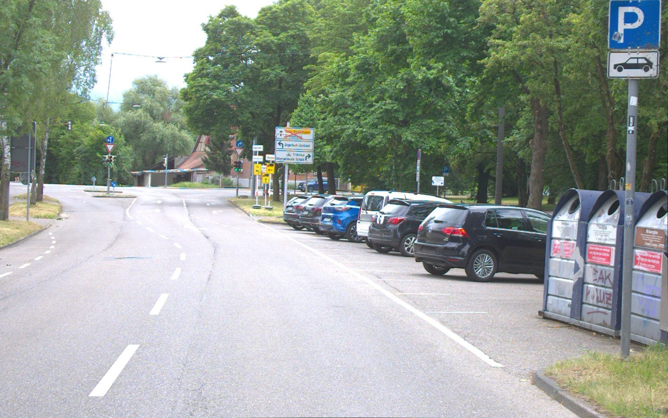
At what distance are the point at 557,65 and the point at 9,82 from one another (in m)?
17.5

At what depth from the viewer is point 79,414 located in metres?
8.47

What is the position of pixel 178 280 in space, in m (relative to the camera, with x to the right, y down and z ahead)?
(-2.69, 1.32, 20.92)

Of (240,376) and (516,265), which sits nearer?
(240,376)

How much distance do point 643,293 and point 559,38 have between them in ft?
52.8

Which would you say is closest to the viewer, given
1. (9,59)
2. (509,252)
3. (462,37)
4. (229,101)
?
(509,252)

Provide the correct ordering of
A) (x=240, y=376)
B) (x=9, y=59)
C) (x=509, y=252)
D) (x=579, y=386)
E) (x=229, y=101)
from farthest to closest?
(x=229, y=101)
(x=9, y=59)
(x=509, y=252)
(x=240, y=376)
(x=579, y=386)

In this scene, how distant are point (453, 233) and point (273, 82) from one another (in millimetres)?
57833

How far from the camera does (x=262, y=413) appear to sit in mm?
8460

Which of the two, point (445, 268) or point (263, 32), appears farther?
point (263, 32)

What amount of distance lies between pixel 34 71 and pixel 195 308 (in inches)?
954

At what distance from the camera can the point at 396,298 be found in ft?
58.1

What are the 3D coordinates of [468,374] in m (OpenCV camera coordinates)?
(1.18, 1.45, 10.27)

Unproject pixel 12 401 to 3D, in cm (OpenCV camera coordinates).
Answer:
(-240, 147, 897)

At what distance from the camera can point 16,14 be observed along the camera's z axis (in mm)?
35467

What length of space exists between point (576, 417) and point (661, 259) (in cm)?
488

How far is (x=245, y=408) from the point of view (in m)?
8.63

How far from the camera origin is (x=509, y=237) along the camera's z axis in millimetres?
22141

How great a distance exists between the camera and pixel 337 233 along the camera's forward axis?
128 ft

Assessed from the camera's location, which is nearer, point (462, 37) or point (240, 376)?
point (240, 376)

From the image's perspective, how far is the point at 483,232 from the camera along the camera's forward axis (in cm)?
2204

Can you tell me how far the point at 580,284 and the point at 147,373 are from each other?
20.6ft

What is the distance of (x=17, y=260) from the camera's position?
28.6 m
